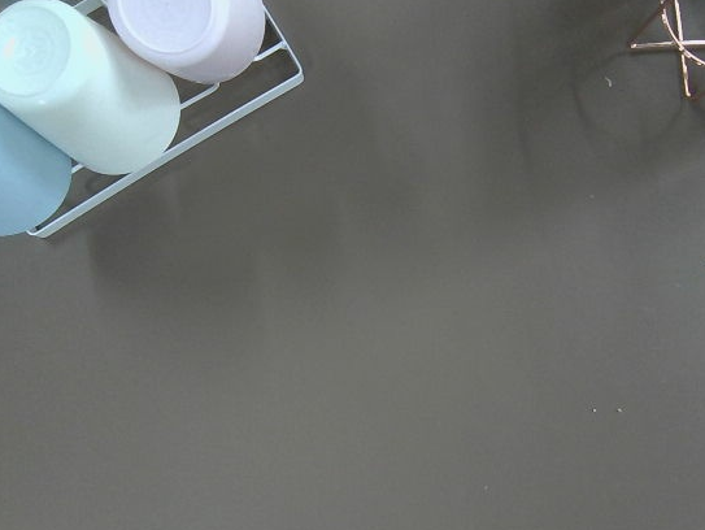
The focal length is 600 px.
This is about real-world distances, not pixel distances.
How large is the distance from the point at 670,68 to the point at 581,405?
256 mm

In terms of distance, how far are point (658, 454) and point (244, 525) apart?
296mm

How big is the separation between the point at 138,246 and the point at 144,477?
164 millimetres

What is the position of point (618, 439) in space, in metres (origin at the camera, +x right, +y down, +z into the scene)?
(0.188, 0.124, 0.420)

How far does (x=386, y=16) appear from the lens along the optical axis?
451 mm

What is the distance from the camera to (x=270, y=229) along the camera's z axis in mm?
439

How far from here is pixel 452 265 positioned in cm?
43.3

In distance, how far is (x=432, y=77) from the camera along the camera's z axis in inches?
17.55

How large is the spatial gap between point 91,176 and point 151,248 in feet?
0.227

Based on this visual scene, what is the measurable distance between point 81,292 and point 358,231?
0.204 metres

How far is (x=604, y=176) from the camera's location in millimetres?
436

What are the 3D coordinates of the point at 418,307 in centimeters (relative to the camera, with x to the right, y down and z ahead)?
(4.7, 3.0, 43.1)

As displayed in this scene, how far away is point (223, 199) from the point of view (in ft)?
1.448

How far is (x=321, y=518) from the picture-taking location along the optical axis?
420 mm

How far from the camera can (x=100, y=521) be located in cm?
42.3

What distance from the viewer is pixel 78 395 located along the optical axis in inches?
16.98

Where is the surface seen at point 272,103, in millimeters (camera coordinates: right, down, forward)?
(-59, -118, 447)

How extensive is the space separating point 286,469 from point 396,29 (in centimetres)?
32.9
